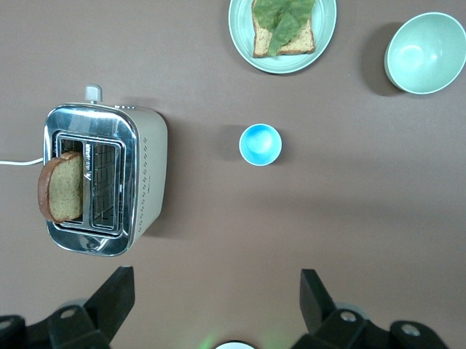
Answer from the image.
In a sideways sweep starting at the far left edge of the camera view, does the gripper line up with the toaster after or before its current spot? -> before
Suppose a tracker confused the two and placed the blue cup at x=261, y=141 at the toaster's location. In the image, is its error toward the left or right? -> left
